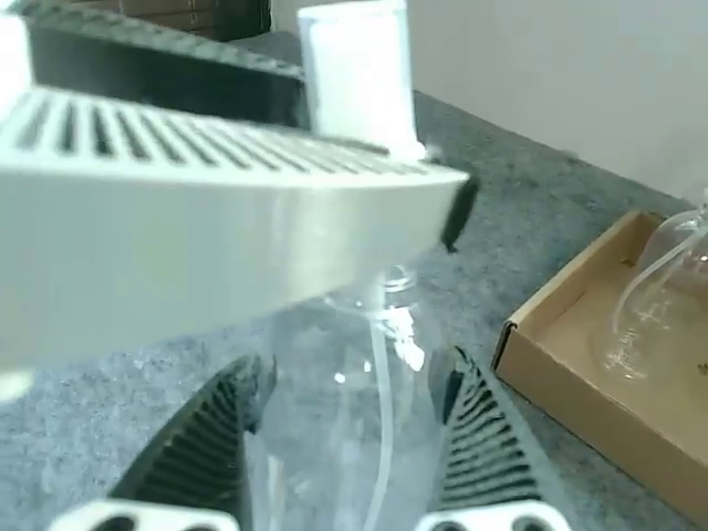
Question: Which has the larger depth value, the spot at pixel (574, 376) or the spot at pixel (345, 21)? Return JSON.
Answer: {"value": "spot at pixel (574, 376)"}

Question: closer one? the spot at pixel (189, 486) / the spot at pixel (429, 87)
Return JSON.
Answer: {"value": "spot at pixel (189, 486)"}

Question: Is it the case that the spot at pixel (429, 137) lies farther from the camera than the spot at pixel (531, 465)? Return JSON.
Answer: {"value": true}

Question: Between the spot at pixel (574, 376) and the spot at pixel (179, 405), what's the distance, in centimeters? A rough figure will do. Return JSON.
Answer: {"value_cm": 19}

